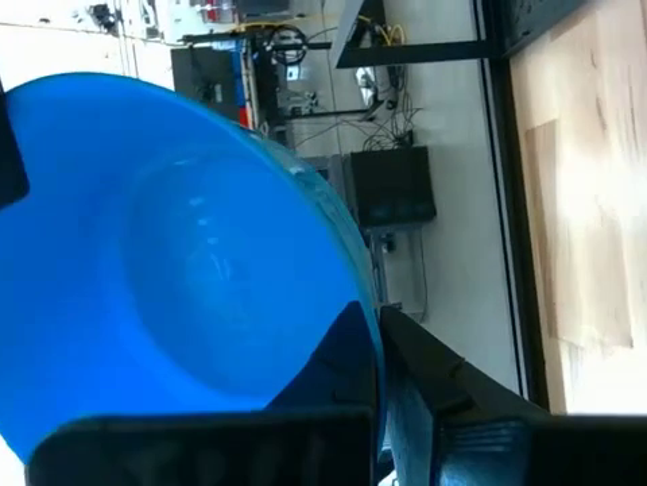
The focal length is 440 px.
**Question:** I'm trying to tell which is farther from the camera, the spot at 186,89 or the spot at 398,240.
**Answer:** the spot at 398,240

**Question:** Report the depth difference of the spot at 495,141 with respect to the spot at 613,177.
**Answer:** 10 cm

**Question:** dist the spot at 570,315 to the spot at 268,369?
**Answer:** 28 cm

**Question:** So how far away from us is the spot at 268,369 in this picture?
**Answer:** 14 cm

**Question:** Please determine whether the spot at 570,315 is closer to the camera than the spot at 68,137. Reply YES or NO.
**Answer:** NO

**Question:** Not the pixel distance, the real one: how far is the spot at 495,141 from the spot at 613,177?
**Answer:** 12 cm

